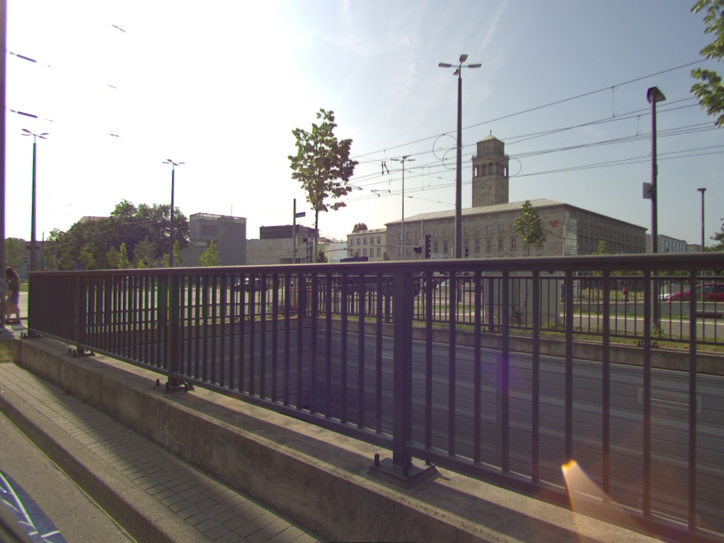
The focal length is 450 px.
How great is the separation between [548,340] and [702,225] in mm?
15740

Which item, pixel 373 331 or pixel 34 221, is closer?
pixel 373 331

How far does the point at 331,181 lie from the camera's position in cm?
1274

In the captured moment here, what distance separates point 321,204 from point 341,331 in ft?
12.8

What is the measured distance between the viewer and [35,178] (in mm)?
42471

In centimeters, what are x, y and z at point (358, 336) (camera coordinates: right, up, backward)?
(-7, -140, -1002)

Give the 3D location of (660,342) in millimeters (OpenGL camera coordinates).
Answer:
(5034, -1164, -7507)

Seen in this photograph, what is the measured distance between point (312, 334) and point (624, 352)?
681 cm

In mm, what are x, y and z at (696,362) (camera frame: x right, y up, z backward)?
(4389, -1155, -5832)

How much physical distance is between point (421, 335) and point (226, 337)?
4.02 metres

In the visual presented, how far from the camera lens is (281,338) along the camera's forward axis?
1047cm

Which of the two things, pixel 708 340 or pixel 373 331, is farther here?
pixel 373 331

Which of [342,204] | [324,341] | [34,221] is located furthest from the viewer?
[34,221]

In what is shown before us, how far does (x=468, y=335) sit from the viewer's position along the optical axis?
8192 mm

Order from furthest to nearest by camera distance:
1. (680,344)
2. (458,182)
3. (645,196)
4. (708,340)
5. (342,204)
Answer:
(458,182) → (342,204) → (645,196) → (680,344) → (708,340)

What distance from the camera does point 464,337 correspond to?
27.0 ft

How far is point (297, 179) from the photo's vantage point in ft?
41.2

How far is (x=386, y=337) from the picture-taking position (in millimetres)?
9455

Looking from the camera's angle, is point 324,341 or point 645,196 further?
point 324,341

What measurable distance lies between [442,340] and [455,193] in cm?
2048

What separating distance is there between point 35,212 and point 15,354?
43420 millimetres

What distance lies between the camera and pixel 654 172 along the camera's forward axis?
842 cm

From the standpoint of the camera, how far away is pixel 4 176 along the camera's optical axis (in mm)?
12210
